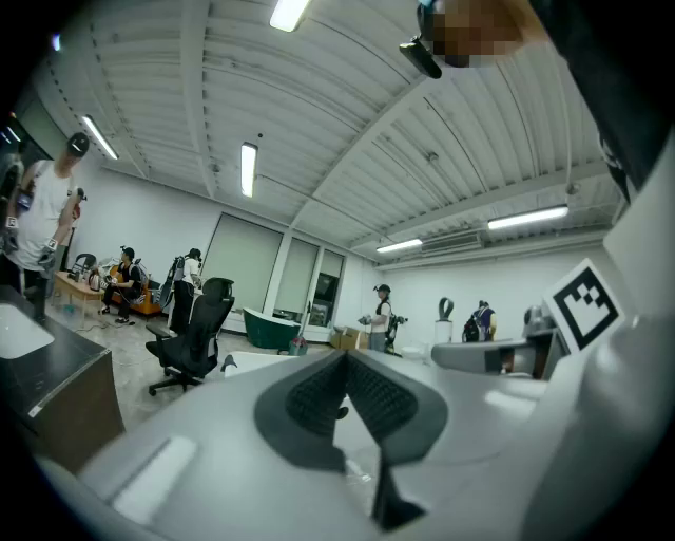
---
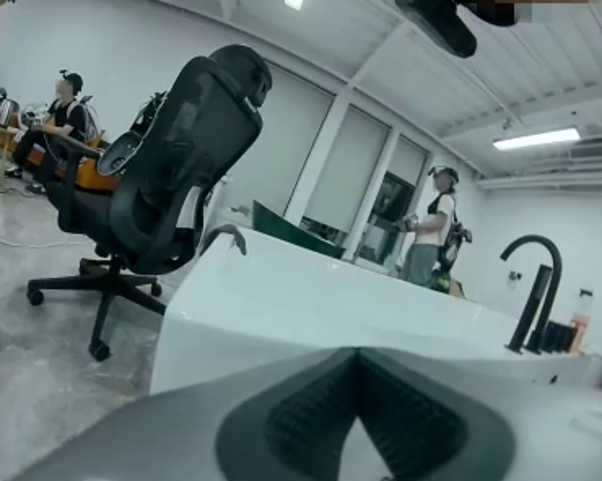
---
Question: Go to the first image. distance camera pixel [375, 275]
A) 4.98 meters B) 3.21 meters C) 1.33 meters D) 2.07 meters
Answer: A) 4.98 meters

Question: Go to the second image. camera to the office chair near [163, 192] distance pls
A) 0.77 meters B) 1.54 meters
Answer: A) 0.77 meters

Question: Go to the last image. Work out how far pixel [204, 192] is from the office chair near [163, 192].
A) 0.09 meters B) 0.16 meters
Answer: B) 0.16 meters

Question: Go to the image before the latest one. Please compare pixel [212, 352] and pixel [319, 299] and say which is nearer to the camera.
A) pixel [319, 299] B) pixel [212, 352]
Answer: B) pixel [212, 352]

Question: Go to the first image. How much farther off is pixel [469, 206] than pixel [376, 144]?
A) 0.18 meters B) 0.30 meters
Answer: B) 0.30 meters

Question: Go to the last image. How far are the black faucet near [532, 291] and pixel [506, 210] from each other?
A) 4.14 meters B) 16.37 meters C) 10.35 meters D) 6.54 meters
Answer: A) 4.14 meters

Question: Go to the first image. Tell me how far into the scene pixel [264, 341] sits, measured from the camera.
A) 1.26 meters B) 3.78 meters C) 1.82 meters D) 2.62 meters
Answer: D) 2.62 meters

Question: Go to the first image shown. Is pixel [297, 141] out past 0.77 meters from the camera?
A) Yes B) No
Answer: A) Yes

